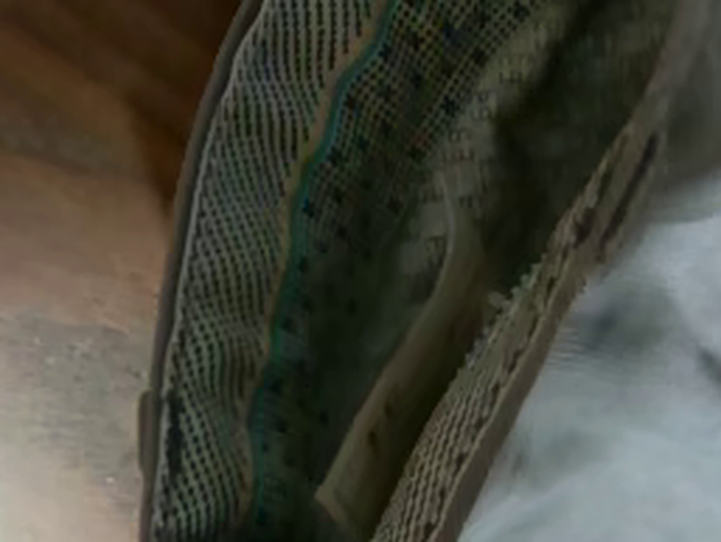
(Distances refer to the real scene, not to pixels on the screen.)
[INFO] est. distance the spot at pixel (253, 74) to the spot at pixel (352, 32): 18 millimeters
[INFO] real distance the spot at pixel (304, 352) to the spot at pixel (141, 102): 48 millimeters
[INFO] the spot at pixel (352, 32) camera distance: 151 millimeters
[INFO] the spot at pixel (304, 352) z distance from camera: 155 millimeters
